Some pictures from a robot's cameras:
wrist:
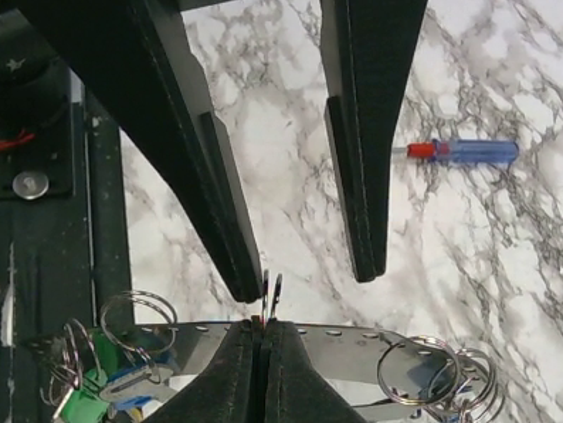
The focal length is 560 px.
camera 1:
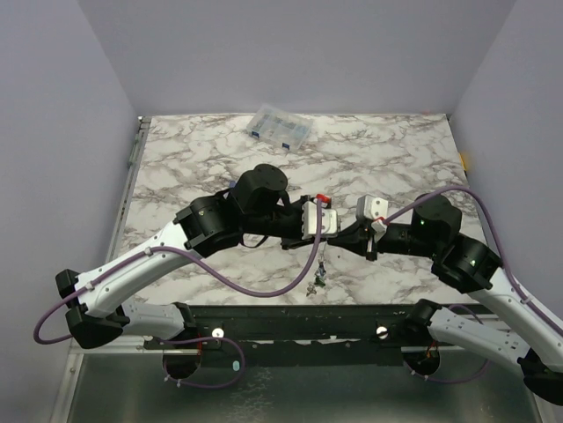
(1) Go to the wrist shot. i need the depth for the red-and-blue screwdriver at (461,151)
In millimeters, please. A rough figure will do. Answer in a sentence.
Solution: That's 568 mm.
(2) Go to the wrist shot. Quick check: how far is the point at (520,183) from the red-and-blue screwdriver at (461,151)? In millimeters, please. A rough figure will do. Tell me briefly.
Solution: Around 73 mm, point to point.
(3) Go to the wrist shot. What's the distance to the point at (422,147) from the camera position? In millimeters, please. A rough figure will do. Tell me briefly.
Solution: About 560 mm.
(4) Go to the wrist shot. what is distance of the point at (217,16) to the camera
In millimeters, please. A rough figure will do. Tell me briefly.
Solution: 650 mm or so.
